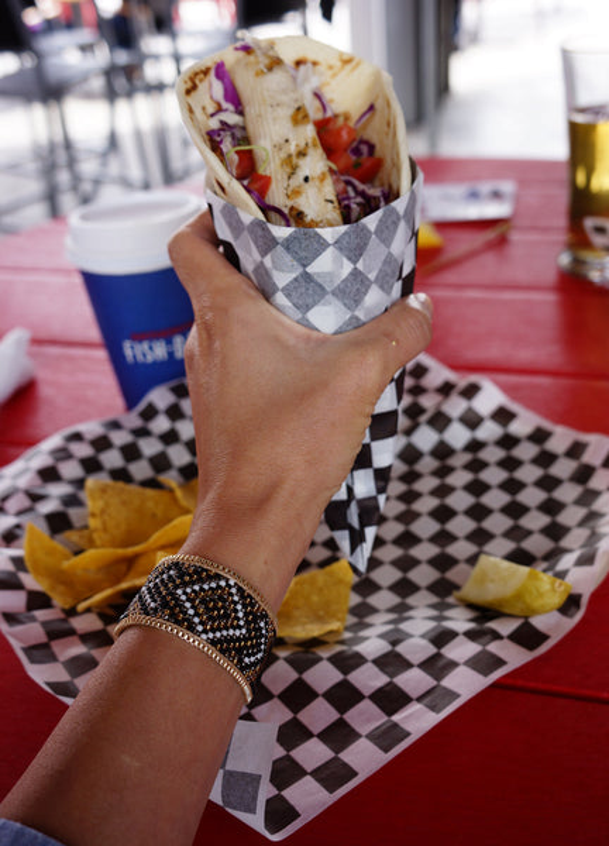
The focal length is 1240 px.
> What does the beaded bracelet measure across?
Best guess: 3.6 cm.
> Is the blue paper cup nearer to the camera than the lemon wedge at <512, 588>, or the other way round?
Closer: the lemon wedge
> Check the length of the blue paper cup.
Maybe 13.3 cm.
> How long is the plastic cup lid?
close to 9.2 cm
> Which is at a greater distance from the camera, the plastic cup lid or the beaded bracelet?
The plastic cup lid is farther.
